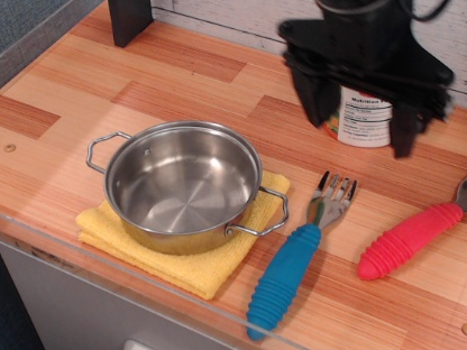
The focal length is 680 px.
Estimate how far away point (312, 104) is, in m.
0.402
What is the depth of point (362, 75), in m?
0.375
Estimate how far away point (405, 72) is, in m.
0.346
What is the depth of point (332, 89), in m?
0.414
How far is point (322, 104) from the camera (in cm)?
41.0
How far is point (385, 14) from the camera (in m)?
0.337
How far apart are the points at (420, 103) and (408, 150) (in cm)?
3.9
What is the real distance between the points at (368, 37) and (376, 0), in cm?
2.3
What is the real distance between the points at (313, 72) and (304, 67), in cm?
0.6
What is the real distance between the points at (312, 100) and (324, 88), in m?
0.013
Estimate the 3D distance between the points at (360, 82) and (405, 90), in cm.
2.8
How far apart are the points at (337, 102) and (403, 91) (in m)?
0.070
